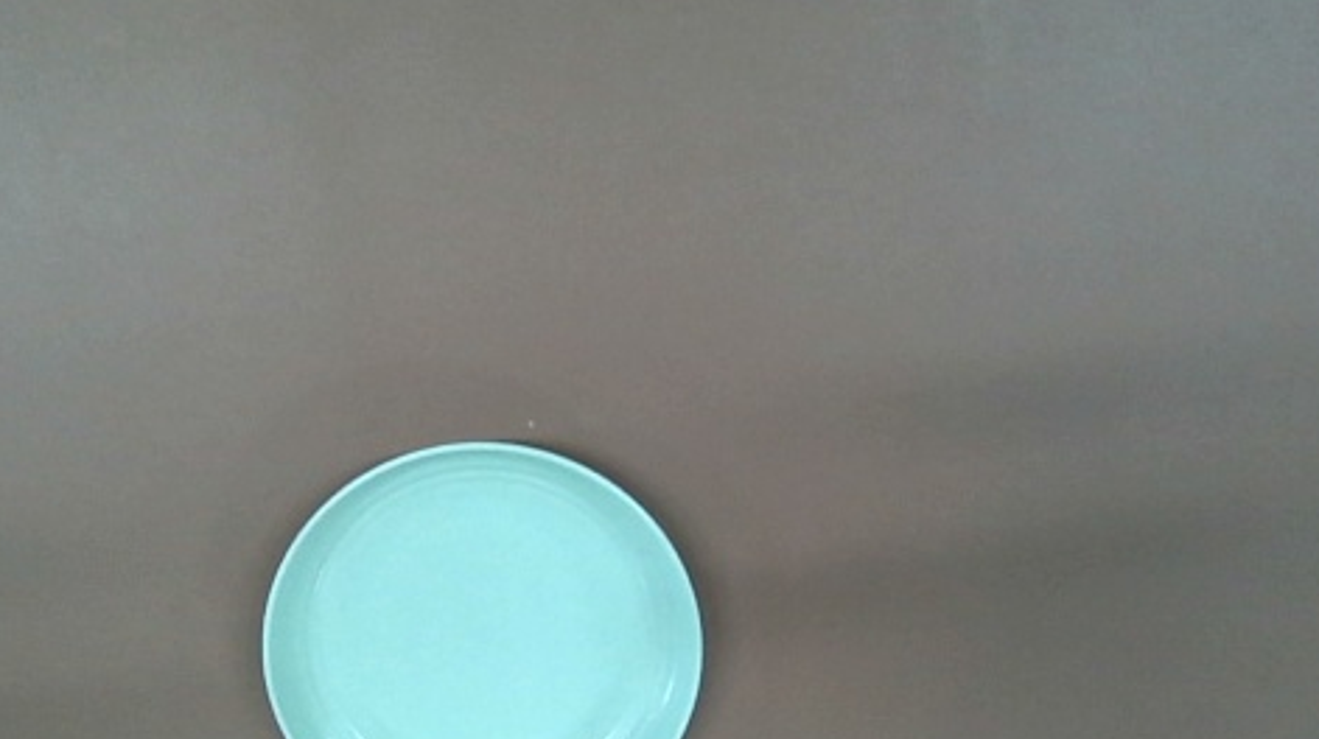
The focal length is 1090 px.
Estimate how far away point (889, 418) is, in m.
0.485
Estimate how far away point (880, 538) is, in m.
0.498
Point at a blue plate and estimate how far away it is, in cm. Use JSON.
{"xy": [483, 631], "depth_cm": 50.2}
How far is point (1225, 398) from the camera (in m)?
0.483
